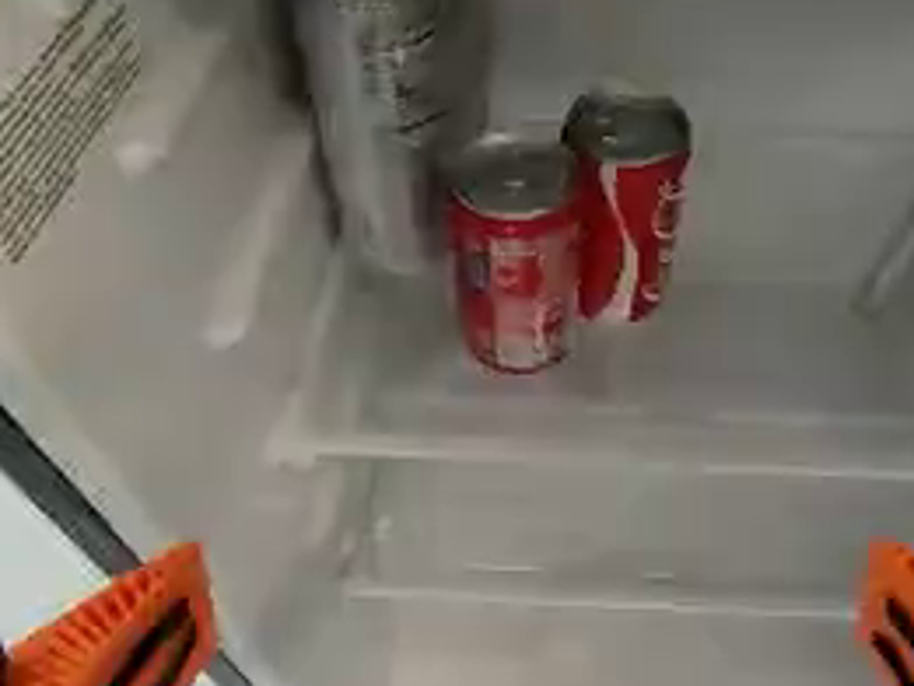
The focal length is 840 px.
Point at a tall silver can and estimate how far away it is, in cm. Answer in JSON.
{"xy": [376, 15], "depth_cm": 34.0}
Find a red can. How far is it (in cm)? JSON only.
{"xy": [625, 134], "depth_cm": 36.4}
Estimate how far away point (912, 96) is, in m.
0.518
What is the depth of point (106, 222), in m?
0.246
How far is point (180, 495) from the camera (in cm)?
30.3
